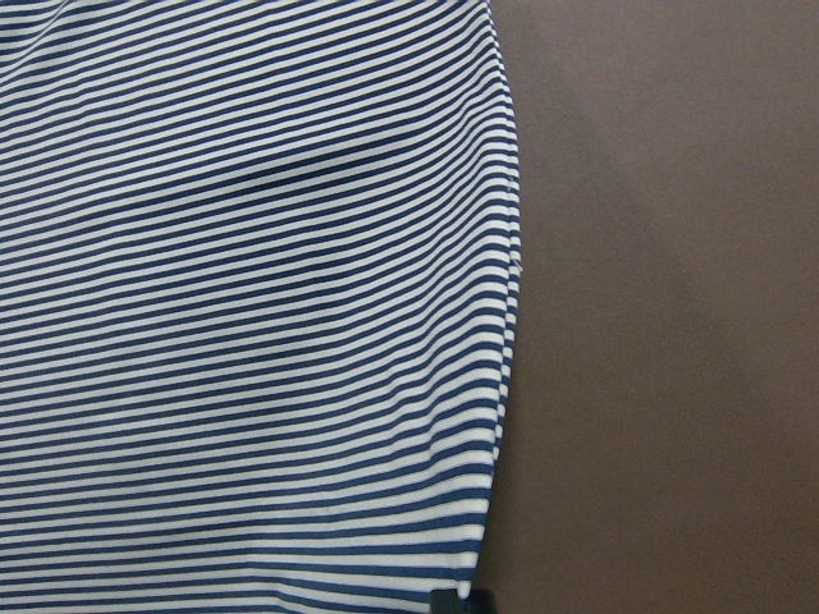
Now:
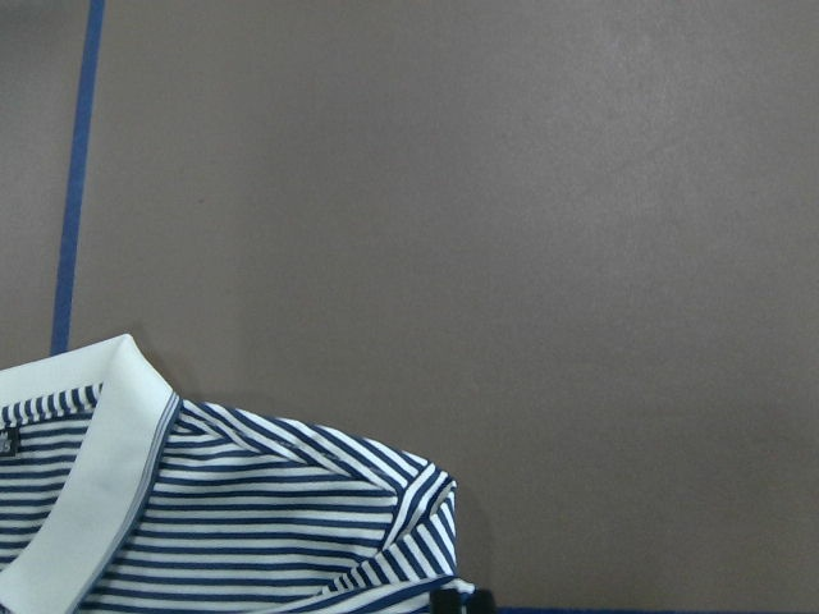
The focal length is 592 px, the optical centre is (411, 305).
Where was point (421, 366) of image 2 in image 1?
out of view
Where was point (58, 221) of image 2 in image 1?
out of view
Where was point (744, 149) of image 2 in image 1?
out of view
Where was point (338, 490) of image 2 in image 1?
out of view
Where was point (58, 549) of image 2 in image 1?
out of view
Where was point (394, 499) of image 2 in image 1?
out of view
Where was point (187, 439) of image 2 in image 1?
out of view
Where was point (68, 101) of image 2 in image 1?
out of view
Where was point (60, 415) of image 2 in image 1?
out of view
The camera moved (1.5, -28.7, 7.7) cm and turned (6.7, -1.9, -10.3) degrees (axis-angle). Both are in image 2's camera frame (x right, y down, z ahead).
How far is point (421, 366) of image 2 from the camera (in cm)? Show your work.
Match in image 1: out of view, so can't triangulate
Depth by eye ≈ 25.3 cm
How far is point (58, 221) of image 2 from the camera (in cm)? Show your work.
Match in image 1: out of view, so can't triangulate
Depth by eye ≈ 30.7 cm
